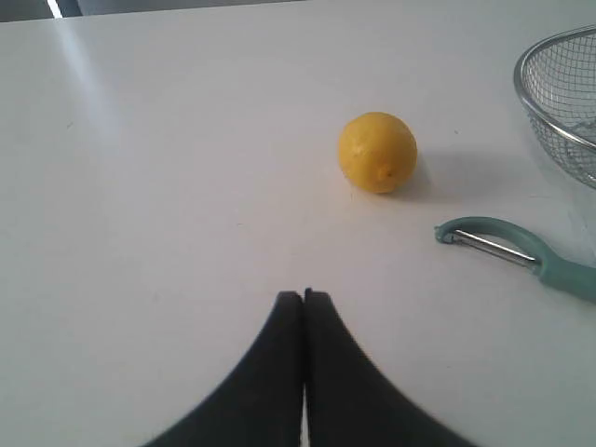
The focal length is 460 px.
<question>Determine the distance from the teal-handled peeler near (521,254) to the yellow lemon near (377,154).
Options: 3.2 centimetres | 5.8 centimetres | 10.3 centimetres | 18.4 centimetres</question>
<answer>10.3 centimetres</answer>
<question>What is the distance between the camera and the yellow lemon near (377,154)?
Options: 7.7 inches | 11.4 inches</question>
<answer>11.4 inches</answer>
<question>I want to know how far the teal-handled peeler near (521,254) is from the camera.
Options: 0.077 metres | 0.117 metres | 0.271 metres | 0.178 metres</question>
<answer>0.271 metres</answer>
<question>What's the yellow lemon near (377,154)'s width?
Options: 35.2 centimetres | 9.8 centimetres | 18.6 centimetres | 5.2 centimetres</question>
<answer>5.2 centimetres</answer>
